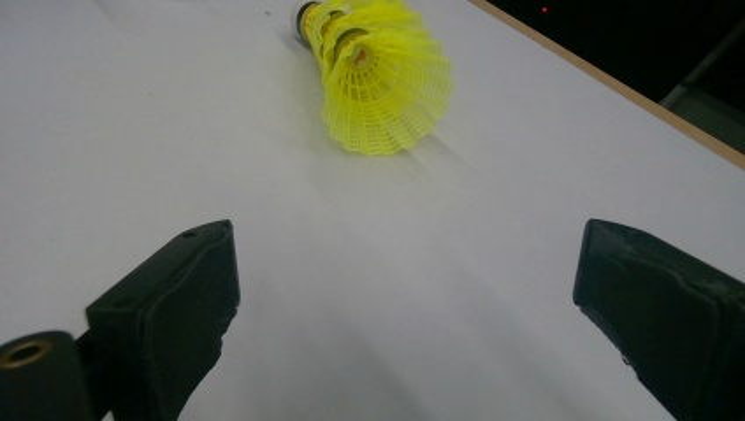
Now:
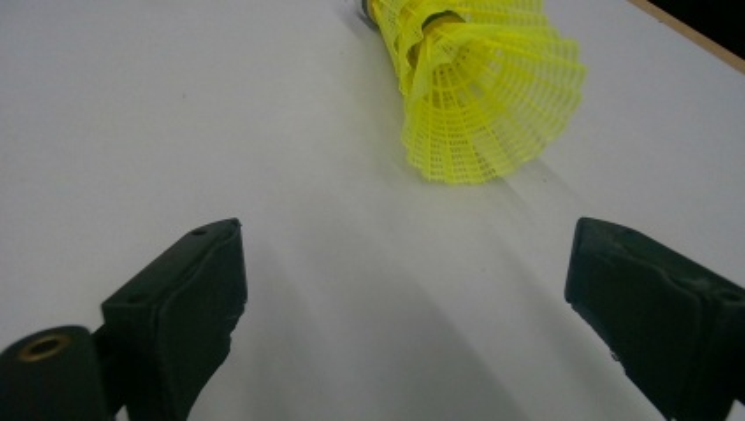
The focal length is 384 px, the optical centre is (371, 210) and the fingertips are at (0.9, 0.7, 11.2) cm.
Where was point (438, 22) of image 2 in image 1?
[352, 36]
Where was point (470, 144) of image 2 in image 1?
[381, 127]
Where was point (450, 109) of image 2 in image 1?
[366, 102]
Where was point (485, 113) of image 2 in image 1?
[392, 103]
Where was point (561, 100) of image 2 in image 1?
[441, 87]
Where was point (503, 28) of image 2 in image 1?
[394, 37]
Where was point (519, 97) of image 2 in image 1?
[414, 89]
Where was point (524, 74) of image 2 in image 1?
[416, 72]
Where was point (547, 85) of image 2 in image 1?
[430, 77]
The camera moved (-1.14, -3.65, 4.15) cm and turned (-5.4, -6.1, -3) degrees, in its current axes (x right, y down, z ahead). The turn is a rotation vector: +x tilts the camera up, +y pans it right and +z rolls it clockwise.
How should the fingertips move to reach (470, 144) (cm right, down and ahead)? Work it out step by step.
Same point in image 1: (381, 127)
Lens distortion: small
Without the rotation = (381, 127) rotated by (5.4, 6.1, 3) degrees = (428, 89)
Parallax in y = 89 - 144 = -55 px
Pixels from centre = 89 - 210 = -121 px
Depth = (focal length * move down - pixels from centre * move ahead) / parallax = (384 * (-3.65) - (-121) * 4.15) / (-55) = (-1401.6 - (-502.15)) / (-55) = -899.45 / (-55) = 16.4 cm
Right of the camera = (x - centre x) * depth / focal length = (470 - 371) * 16.4 / 384 = 4.2 cm
Down from the camera = (y - centre y) * depth / focal length = (144 - 210) * 16.4 / 384 = -2.8 cm
Offset = (right, down, depth) - fingertips = (4.2, -2.8, 16.4) - (0.9, 0.7, 11.2) = (3.3, -3.5, 5.2) cm
Between the fingers? no
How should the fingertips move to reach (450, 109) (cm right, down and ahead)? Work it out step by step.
Same point in image 1: (366, 102)
Lens distortion: small
Without the rotation = (366, 102) rotated by (5.4, 6.1, 3) degrees = (414, 62)
Parallax in y = 62 - 109 = -47 px
Pixels from centre = 62 - 210 = -148 px
Depth = (focal length * move down - pixels from centre * move ahead) / parallax = (384 * (-3.65) - (-148) * 4.15) / (-47) = (-1401.6 - (-614.2)) / (-47) = -787.4 / (-47) = 16.8 cm
Right of the camera = (x - centre x) * depth / focal length = (450 - 371) * 16.8 / 384 = 3.5 cm
Down from the camera = (y - centre y) * depth / focal length = (109 - 210) * 16.8 / 384 = -4.4 cm
Offset = (right, down, depth) - fingertips = (3.5, -4.4, 16.8) - (0.9, 0.7, 11.2) = (2.6, -5.1, 5.6) cm
Between the fingers? no
